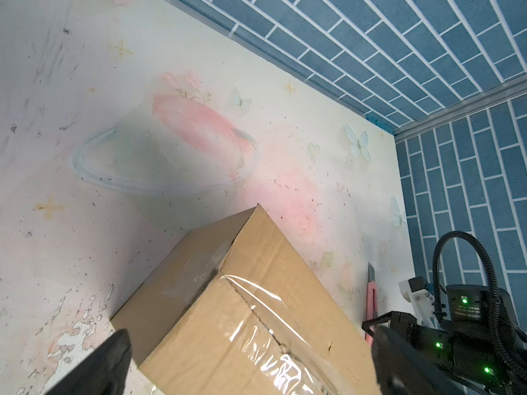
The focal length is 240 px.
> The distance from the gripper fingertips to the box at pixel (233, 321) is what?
8.3 centimetres
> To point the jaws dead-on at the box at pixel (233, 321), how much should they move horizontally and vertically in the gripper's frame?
1.0 centimetres left and 6.1 centimetres down
